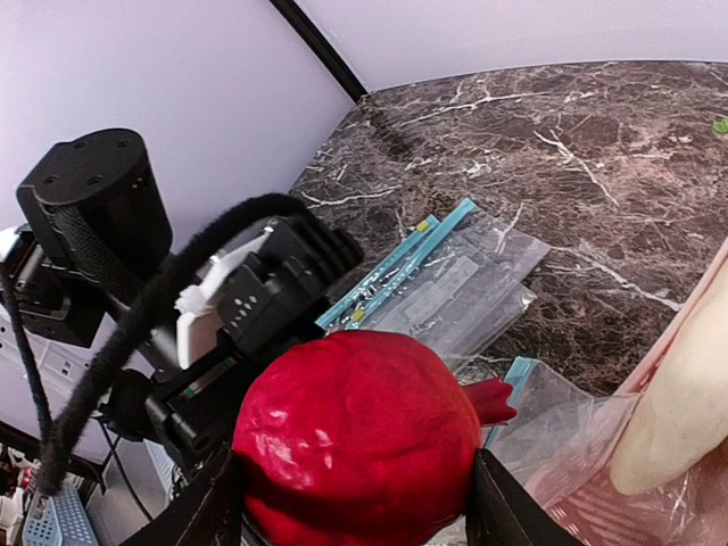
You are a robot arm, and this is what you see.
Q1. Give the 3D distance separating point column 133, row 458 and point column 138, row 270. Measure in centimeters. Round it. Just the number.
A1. 59

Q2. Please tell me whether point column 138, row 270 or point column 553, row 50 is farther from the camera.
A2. point column 553, row 50

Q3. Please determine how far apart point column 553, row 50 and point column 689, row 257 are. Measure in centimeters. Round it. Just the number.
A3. 42

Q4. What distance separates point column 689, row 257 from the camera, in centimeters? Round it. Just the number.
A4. 25

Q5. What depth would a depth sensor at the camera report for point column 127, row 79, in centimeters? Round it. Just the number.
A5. 55

